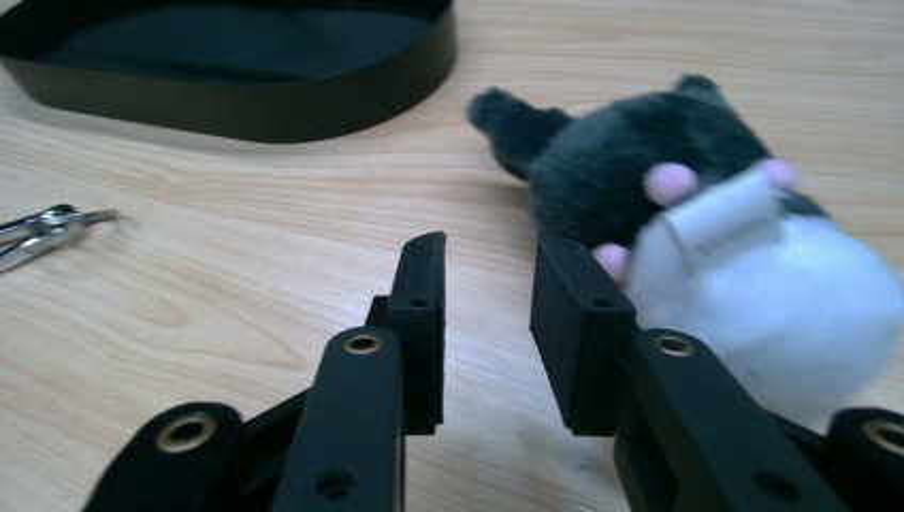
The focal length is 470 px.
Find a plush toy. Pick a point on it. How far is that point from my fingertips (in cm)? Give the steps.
Where the fingertips would meet: at (487, 282), depth ≈ 11.2 cm
Plush toy: at (785, 295), depth ≈ 8.4 cm
Ahead = object depth − fingertip depth = 8.4 − 11.2 = -2.8 cm
Right of the fingertips ≈ 5.2 cm
Down from the fingertips ≈ 0.1 cm
Total distance = √(ahead² + right² + down²) = √((-2.8)² + 5.2² + 0.1²) = 5.9 cm
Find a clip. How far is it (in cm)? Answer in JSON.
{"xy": [52, 229], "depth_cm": 18.3}
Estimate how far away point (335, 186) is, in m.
0.196
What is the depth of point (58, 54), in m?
0.315
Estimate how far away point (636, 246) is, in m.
0.104
